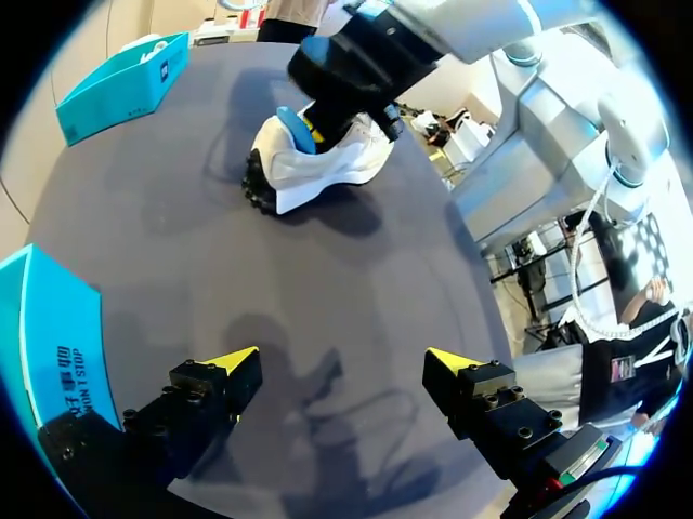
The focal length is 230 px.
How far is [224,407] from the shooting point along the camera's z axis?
0.200 ft

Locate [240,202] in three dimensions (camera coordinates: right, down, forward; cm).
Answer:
(-14.1, -8.4, 28.1)

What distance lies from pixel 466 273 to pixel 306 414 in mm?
347

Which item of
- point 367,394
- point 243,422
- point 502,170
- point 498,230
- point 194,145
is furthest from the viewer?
point 498,230

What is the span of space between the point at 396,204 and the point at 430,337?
22.4cm

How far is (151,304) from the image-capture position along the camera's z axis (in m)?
0.191

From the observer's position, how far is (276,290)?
0.254m

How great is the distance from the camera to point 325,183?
0.312m

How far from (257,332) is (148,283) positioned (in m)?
0.150

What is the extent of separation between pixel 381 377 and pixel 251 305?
0.580ft

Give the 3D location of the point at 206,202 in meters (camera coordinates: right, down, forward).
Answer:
(-0.188, -0.084, 0.262)

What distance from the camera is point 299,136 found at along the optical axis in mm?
207

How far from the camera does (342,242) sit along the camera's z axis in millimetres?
311

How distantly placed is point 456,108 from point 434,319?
3.334 meters

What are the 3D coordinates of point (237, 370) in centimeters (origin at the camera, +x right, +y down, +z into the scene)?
(-4.1, 4.1, 7.5)

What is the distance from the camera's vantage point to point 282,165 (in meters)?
0.228

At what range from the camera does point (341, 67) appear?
0.109m

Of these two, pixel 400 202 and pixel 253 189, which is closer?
pixel 253 189

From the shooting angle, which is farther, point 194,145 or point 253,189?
point 194,145

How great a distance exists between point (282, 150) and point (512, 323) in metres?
2.093

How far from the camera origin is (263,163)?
0.747 ft

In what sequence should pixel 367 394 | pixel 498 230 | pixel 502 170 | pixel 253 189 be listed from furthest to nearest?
pixel 498 230, pixel 502 170, pixel 253 189, pixel 367 394

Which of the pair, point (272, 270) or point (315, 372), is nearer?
point (315, 372)
